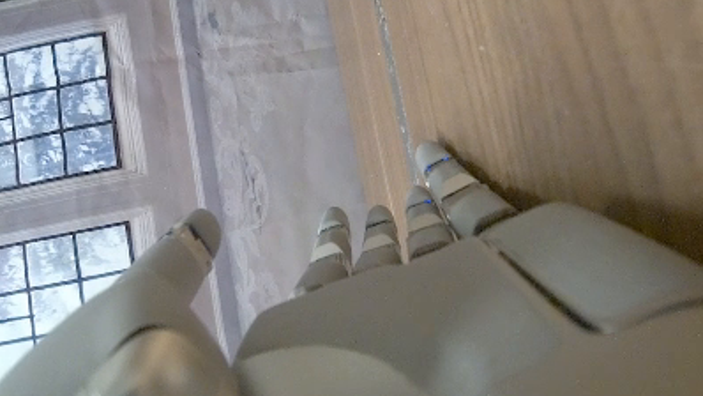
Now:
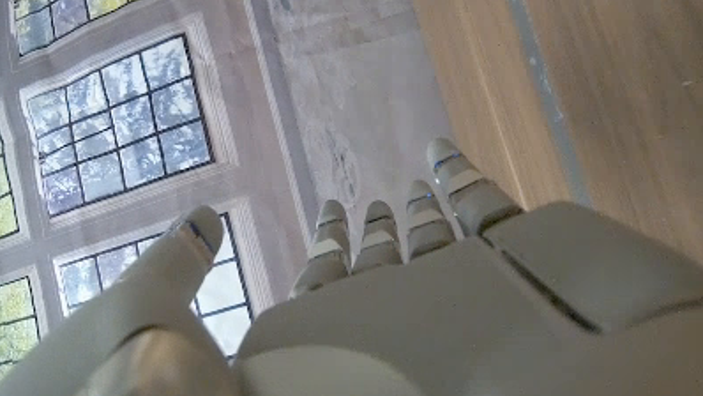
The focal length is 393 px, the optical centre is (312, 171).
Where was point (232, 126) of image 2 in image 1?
[144, 134]
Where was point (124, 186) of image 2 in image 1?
[17, 182]
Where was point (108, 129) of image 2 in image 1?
[6, 119]
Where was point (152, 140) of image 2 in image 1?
[55, 137]
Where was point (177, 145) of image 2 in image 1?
[82, 146]
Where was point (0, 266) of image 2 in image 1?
out of view
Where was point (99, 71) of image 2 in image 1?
[4, 56]
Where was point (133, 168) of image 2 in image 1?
[30, 164]
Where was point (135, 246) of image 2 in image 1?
[22, 247]
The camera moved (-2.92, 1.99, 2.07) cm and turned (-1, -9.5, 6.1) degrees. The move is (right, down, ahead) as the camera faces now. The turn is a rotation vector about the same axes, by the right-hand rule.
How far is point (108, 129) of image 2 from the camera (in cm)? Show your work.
Match in image 1: (6, 119)
Lens distortion: small
Corrected for the turn = (6, 119) rotated by (1, 9.5, -6.1) degrees = (95, 144)
Shift in y = 144 - 129 = 15 px
Pixels from centre = 144 - 171 = -27 px
Depth = (focal length * move down - pixels from centre * move ahead) / shift = (393 * 1.99 - (-27) * 2.07) / 15 = (782.07 - (-55.89)) / 15 = 837.96 / 15 = 55.9 cm
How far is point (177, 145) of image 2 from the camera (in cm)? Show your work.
Match in image 1: (82, 146)
Lens distortion: small
Corrected for the turn = (82, 146) rotated by (1, 9.5, -6.1) degrees = (161, 161)
Shift in x = 161 - 177 = -16 px
Pixels from centre = 161 - 312 = -151 px
Depth = (focal length * move right - pixels from centre * move ahead) / shift = (393 * (-2.92) - (-151) * 2.07) / (-16) = (-1147.56 - (-312.57)) / (-16) = -834.99 / (-16) = 52.2 cm
